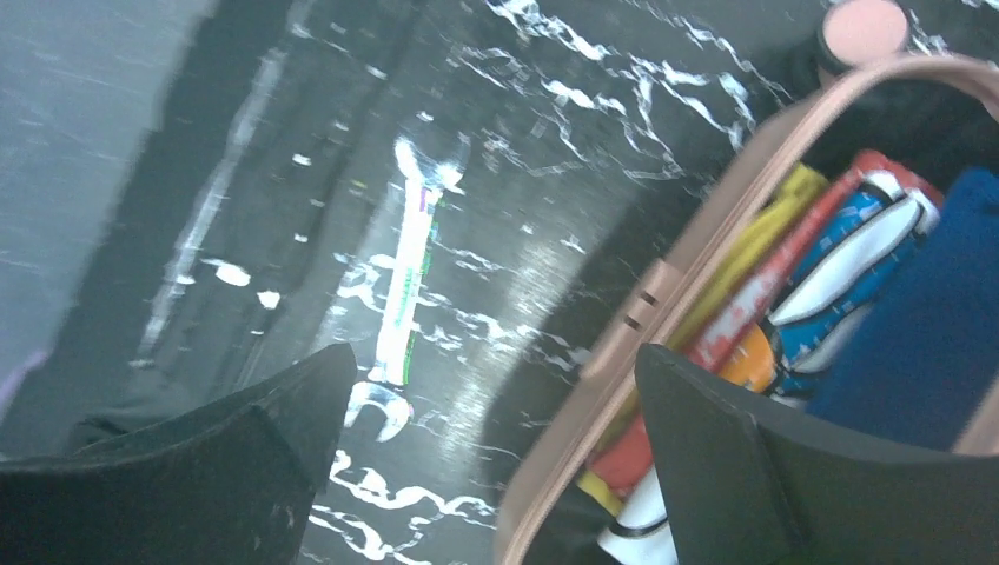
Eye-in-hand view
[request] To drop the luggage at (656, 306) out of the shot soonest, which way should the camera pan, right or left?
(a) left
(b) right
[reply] a
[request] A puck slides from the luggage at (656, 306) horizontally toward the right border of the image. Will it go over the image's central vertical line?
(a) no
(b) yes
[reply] a
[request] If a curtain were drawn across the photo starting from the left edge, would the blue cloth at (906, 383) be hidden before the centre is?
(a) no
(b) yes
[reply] a
